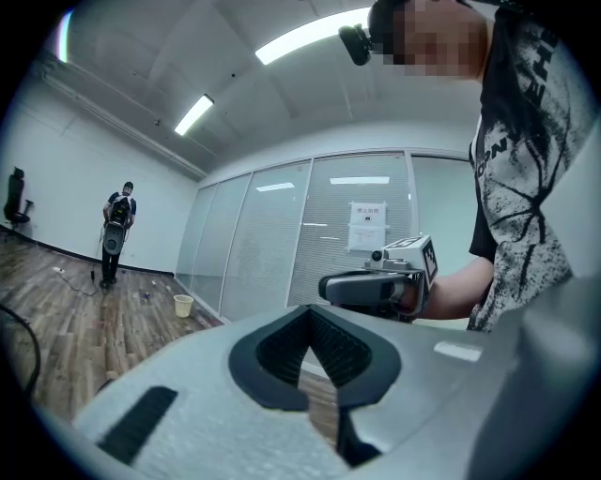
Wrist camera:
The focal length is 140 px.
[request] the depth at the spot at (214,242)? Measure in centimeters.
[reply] about 216.5 cm
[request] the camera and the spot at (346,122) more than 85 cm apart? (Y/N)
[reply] Y
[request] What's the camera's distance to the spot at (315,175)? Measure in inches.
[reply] about 63.5 in
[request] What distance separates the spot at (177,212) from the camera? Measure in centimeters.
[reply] about 279.2 cm
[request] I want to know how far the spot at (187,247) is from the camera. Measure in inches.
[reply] about 104.7 in
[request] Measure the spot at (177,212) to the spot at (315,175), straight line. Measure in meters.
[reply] about 3.498 m
